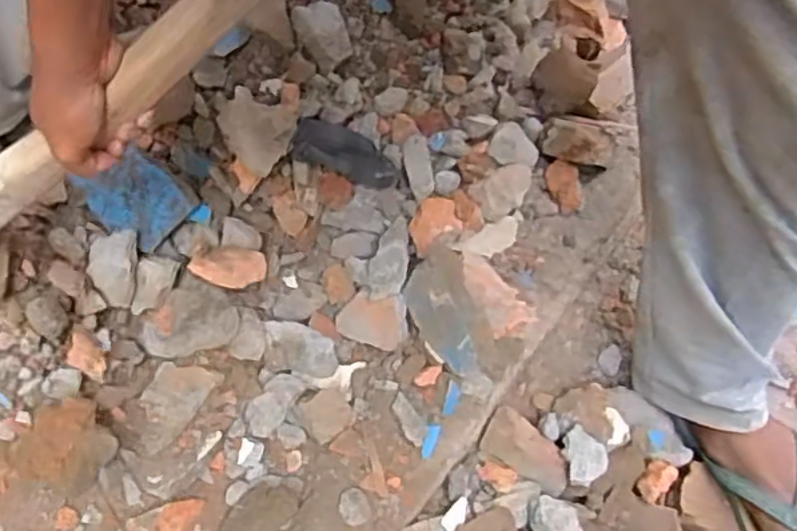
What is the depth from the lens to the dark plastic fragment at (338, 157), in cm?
82.9
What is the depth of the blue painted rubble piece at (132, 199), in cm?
82.6
